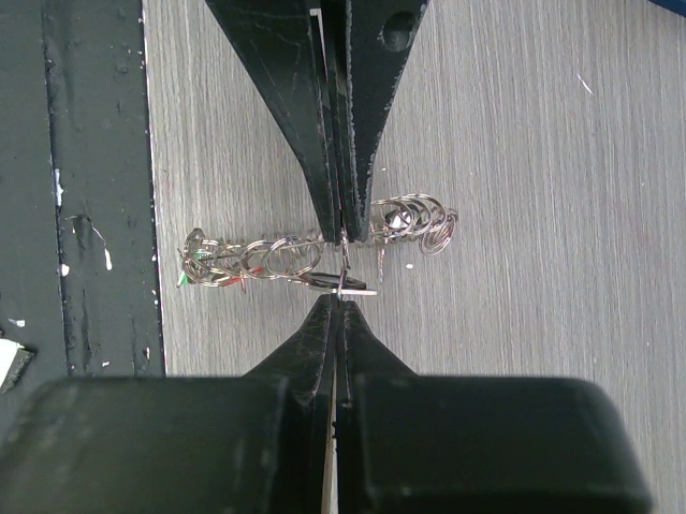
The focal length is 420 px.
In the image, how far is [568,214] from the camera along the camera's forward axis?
1.235 feet

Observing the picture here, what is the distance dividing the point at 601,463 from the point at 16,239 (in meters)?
0.334

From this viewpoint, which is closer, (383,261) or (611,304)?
(383,261)

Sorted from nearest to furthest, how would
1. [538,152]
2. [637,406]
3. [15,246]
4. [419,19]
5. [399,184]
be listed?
[419,19] < [15,246] < [399,184] < [538,152] < [637,406]

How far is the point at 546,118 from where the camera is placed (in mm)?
370

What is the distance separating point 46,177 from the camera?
0.274 meters

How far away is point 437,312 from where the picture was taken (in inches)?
13.62

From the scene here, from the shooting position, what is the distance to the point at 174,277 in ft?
0.971

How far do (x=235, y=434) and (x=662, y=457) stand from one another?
1.724 feet

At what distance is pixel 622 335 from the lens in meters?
0.393

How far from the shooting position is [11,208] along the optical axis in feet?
0.884

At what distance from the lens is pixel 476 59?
1.155 feet

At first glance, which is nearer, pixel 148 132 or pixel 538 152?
pixel 148 132

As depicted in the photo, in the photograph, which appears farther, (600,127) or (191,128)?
(600,127)

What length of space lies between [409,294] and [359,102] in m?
0.250

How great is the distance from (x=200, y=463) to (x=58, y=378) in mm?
311

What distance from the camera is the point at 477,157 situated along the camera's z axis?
1.159 feet

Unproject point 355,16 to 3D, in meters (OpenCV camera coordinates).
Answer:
(0.003, -0.049, 0.085)

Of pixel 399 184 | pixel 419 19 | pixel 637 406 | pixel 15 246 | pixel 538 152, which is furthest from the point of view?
pixel 637 406

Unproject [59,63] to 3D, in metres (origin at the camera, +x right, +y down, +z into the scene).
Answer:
(-0.188, -0.128, 0.276)

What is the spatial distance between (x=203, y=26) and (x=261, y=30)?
10.15 inches

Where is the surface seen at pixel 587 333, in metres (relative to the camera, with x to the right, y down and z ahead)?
(0.225, 0.070, 0.383)

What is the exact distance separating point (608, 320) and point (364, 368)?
1.287ft
